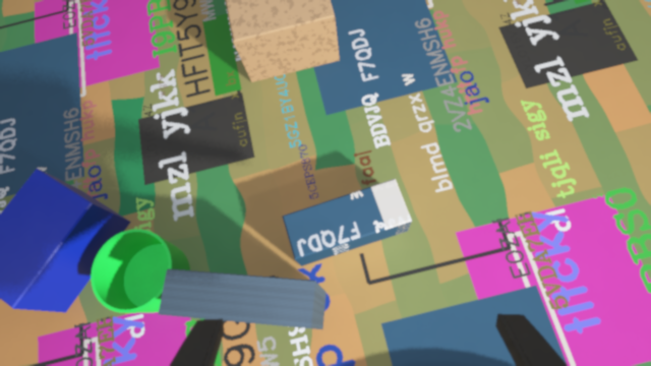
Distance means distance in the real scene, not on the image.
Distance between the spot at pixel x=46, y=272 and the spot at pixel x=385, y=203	174 millimeters
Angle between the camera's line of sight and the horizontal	70 degrees
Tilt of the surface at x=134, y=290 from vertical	90 degrees
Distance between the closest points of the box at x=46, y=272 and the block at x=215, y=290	61 millimeters
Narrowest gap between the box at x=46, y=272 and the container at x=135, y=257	12 millimeters
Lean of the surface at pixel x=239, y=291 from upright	90 degrees
